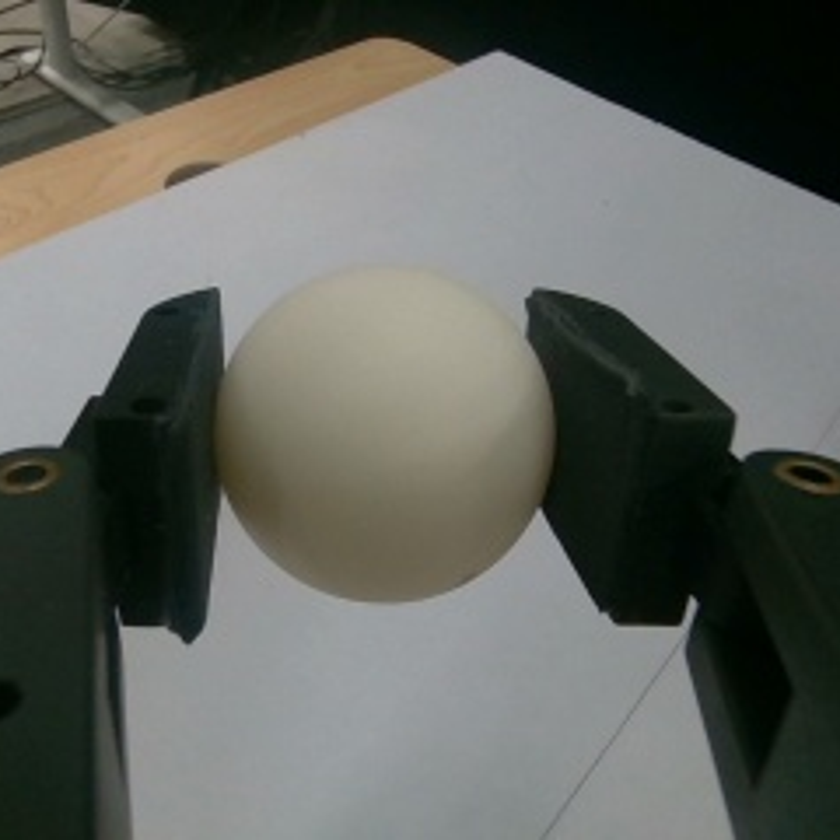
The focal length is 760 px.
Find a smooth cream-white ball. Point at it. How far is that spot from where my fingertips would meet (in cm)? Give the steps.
Where the fingertips would meet: at (357, 386), depth: about 10.8 cm
Smooth cream-white ball: at (383, 400), depth: about 9.3 cm
Ahead = object depth - fingertip depth = 9.3 - 10.8 = -1.5 cm
Right of the fingertips: about 0.2 cm
Down from the fingertips: about 0.2 cm
Total distance = sqrt(ahead^2 + right^2 + down^2) = sqrt((-1.5)^2 + 0.2^2 + 0.2^2) = 1.5 cm
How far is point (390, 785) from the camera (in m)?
0.20
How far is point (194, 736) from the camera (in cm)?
20.2
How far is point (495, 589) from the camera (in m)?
0.24
